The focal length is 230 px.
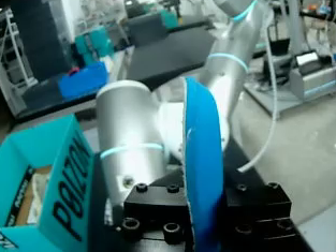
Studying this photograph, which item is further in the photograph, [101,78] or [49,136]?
[101,78]

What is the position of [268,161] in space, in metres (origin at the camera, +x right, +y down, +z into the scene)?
(0.673, 0.262, 1.433)

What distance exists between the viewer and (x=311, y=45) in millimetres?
1760

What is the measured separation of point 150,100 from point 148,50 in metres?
1.534

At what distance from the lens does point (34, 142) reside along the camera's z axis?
661mm

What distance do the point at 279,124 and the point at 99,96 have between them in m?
1.700

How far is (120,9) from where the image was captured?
6.006 m

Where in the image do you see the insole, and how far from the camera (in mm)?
[202,185], 94 mm

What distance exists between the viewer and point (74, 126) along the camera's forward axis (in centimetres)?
61.5

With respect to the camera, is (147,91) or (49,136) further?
(49,136)

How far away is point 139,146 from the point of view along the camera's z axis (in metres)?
0.315

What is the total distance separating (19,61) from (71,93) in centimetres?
284.9

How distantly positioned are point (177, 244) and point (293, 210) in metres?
1.263

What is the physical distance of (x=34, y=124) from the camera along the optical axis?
1.325 metres

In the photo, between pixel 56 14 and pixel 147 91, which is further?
pixel 56 14

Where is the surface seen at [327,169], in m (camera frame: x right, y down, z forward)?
(0.989, 0.329, 1.172)

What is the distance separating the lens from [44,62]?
1554 mm

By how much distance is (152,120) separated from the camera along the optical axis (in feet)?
1.137
